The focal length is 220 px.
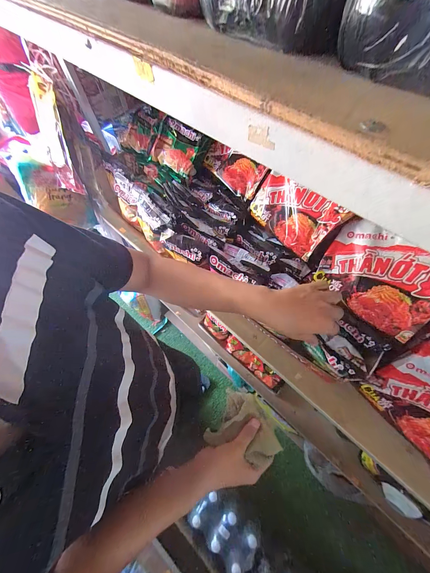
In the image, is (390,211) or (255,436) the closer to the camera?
(390,211)

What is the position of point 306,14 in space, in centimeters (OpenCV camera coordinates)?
(5.3, -15.8, 12.9)

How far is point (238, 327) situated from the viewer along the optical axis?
0.501 meters

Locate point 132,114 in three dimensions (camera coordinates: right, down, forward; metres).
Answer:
(-0.217, -0.454, 0.585)

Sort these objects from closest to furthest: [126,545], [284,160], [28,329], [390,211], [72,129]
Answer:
[390,211] < [284,160] < [28,329] < [126,545] < [72,129]

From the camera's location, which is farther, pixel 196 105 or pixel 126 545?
pixel 126 545

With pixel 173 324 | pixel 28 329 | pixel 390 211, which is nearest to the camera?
pixel 390 211

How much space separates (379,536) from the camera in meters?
0.814

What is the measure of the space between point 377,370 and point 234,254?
0.329 metres

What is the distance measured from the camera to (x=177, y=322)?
1.398 metres

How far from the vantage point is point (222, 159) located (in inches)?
20.20

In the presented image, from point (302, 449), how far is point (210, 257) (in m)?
1.120

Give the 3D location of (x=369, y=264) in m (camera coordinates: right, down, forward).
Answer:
(0.253, -0.037, 0.363)

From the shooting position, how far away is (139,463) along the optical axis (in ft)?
1.137

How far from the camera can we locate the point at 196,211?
20.04 inches

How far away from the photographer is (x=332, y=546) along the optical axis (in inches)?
32.73

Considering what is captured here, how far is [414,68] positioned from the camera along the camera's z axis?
0.111m

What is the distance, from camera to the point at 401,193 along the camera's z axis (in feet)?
0.348

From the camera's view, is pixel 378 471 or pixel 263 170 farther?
pixel 378 471

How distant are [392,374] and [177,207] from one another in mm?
524

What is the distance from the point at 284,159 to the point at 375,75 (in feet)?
0.196

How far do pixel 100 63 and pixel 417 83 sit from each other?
245 mm

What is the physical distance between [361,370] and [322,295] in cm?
13.1
